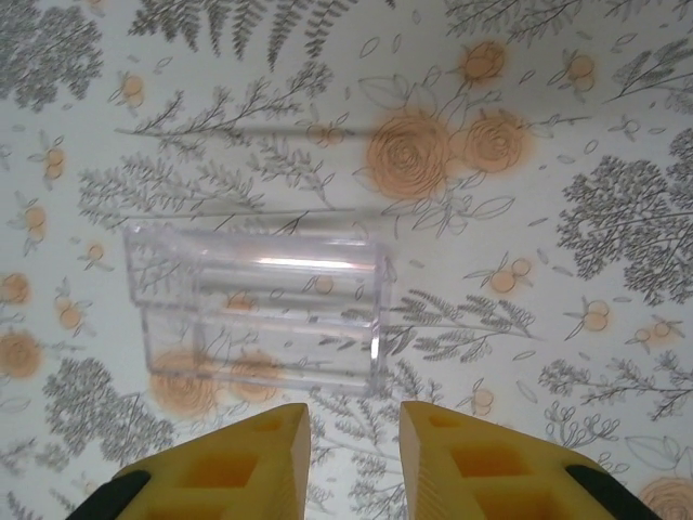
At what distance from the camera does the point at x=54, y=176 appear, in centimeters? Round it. Roughly 24 centimeters from the viewpoint.
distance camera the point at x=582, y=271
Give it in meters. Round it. Estimated at 0.20 meters.
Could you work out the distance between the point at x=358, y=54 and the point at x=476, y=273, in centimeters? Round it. Estimated: 12 centimeters.
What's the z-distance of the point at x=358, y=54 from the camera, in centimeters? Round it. Approximately 21 centimeters.
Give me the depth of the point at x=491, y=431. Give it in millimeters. About 74 millimeters.
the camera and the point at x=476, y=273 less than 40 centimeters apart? yep
